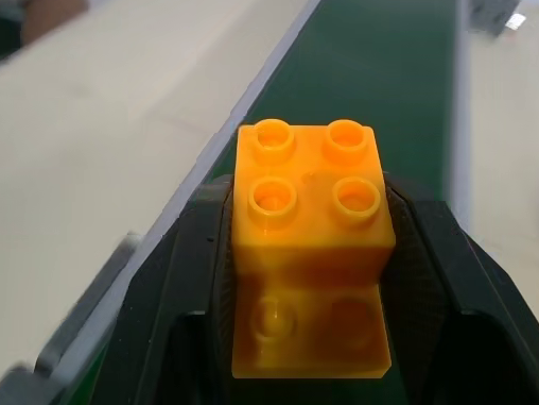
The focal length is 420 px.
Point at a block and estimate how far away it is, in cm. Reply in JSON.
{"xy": [314, 233], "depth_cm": 7.8}
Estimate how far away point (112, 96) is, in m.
0.27
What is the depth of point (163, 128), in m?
0.25
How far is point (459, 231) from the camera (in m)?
0.07
